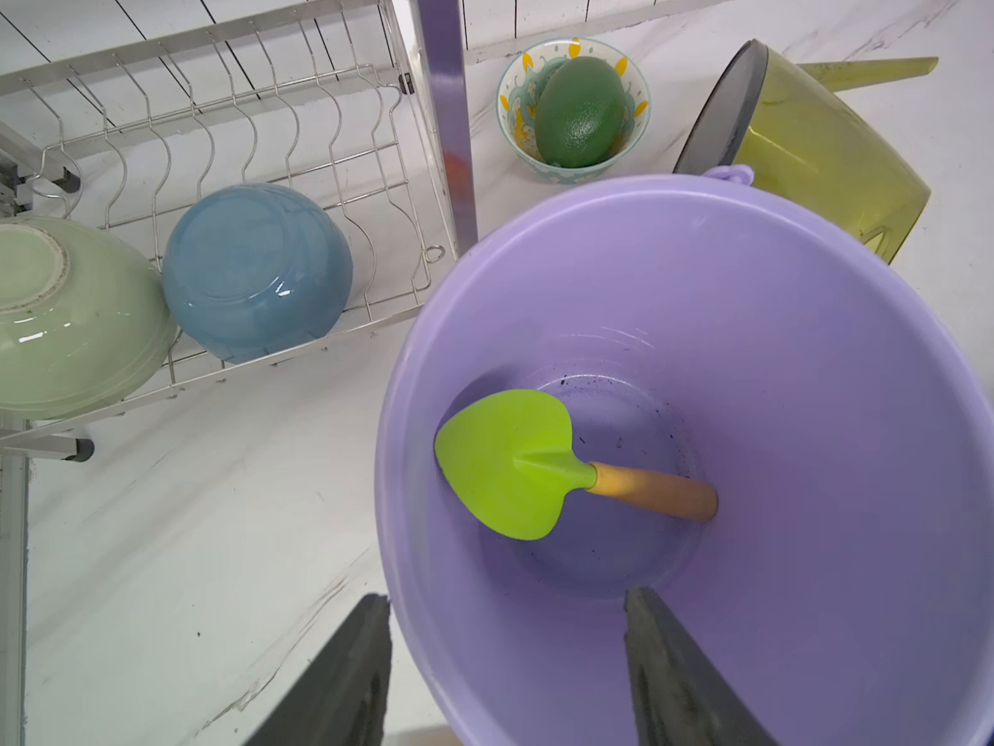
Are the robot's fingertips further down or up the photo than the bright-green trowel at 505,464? Down.
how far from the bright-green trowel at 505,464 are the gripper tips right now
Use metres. Approx. 0.113 m.
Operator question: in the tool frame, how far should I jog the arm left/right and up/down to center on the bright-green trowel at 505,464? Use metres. Right: 0.006 m and down: 0.046 m.
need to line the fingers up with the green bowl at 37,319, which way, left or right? Left.
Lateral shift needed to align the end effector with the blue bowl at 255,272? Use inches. Left: 5.4 in.
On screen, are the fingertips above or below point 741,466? Below.
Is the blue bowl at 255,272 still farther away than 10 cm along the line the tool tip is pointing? Yes.
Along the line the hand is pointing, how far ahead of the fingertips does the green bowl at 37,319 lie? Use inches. Approx. 5.6 in.
